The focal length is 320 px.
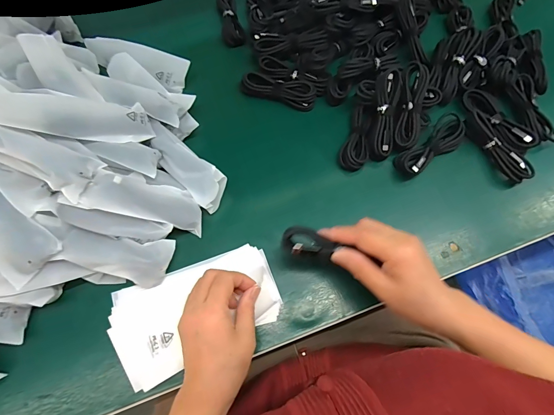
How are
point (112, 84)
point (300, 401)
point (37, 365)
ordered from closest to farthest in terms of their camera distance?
point (300, 401), point (37, 365), point (112, 84)

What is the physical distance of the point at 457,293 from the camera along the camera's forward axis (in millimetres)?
312

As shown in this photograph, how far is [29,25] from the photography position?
1.498 feet

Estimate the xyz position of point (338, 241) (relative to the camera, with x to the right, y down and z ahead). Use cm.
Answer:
(6.2, 3.4, 32.0)

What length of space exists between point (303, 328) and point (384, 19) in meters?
0.482

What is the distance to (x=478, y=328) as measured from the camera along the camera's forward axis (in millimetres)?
292

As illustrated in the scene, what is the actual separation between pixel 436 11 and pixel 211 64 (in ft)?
1.254

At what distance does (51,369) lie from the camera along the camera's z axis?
0.334m

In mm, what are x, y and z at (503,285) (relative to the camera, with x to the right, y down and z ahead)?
(639, 221, 898)

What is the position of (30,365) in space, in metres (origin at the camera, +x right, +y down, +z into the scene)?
(-0.263, 0.169, 0.335)

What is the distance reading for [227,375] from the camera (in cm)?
27.7

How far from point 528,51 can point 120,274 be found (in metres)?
0.642

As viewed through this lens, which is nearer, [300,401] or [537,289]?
[300,401]

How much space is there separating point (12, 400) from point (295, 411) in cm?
30.9

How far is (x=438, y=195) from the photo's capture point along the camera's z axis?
44.1 centimetres

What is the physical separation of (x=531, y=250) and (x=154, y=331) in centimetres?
135.2

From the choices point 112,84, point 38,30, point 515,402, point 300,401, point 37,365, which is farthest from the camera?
point 38,30

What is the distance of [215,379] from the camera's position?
0.271 metres

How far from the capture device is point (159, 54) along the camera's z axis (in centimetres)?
44.3

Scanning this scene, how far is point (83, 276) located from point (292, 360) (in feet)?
0.826

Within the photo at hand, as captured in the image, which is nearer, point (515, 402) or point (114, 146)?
point (515, 402)

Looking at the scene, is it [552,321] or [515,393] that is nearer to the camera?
[515,393]

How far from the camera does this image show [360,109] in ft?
1.456
